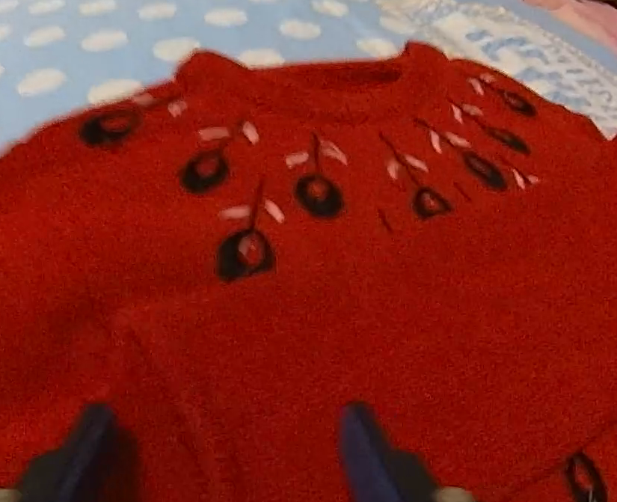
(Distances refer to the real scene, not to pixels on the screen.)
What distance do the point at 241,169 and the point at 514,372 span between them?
0.443 ft

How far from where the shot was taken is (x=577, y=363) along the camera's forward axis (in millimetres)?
151

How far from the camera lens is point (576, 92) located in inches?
13.87

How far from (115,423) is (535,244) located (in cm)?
18.2

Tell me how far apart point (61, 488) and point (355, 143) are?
190 millimetres

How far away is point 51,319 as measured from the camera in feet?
0.421

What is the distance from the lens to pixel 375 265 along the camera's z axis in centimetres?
16.6

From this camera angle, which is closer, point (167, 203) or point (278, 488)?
point (278, 488)

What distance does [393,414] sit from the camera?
0.128m

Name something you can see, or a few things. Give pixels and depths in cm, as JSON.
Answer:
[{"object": "red knitted sweater", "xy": [389, 307], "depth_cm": 15.3}]

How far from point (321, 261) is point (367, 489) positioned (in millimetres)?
86

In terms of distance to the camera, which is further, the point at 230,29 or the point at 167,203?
the point at 230,29

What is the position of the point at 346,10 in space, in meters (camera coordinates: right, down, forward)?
(0.038, -0.195, 0.337)

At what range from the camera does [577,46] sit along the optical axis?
1.516 feet

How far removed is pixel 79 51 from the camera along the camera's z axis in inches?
10.00

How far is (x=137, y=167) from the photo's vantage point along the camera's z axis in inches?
7.21

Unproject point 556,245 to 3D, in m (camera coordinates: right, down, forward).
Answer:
(0.117, -0.005, 0.193)

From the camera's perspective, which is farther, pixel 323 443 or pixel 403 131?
pixel 403 131
